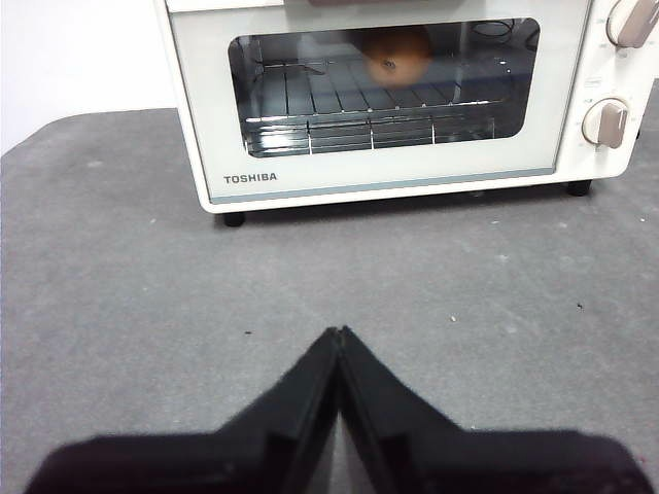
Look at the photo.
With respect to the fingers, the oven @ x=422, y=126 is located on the right.
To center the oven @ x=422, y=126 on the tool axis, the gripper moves 7cm right and 3cm up.
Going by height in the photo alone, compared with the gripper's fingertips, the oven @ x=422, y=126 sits higher.
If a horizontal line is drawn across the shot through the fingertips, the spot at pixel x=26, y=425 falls below it.
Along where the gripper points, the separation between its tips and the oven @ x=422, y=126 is 28cm.
